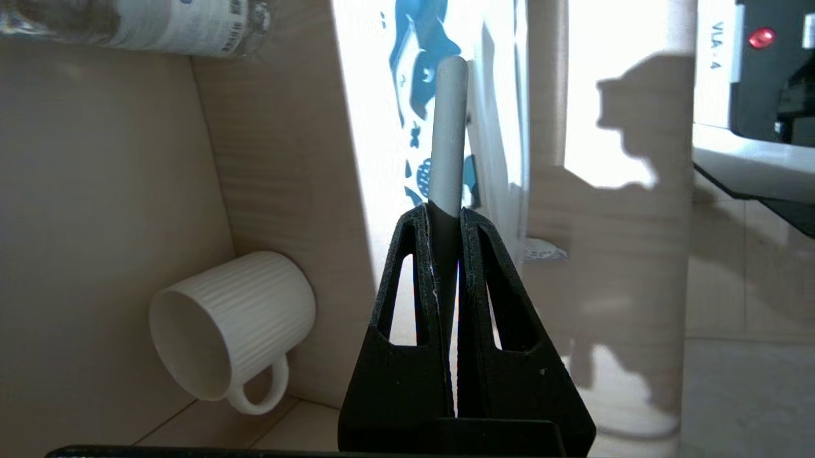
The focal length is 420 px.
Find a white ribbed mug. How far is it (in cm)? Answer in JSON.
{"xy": [233, 315], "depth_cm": 28.6}
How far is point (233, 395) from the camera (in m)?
0.31
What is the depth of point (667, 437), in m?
0.27
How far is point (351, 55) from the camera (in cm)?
28.0
